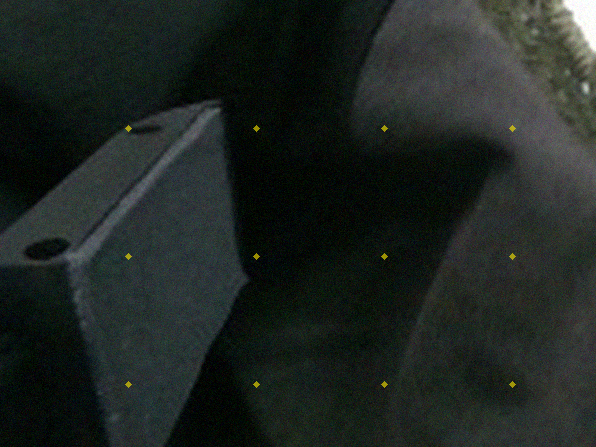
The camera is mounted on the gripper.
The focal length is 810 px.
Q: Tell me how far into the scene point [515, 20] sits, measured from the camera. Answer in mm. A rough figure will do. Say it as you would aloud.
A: Two hundred forty-two millimetres
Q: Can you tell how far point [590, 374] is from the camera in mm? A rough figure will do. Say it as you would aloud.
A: One hundred forty-two millimetres
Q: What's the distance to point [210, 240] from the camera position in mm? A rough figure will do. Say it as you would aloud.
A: One hundred one millimetres
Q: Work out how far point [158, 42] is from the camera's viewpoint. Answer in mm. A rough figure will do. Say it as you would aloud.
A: One hundred forty-five millimetres
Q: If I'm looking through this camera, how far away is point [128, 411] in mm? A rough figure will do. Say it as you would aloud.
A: Eighty-three millimetres
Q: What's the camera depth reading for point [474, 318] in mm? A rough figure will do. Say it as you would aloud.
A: One hundred fifty-one millimetres
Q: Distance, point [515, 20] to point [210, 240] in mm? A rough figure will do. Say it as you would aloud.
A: One hundred seventy-three millimetres
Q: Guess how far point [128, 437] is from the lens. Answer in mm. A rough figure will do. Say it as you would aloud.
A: Eighty-three millimetres
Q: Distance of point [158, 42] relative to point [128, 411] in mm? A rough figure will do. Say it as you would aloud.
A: Eighty millimetres
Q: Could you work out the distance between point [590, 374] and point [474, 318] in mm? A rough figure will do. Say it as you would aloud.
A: Twenty-four millimetres
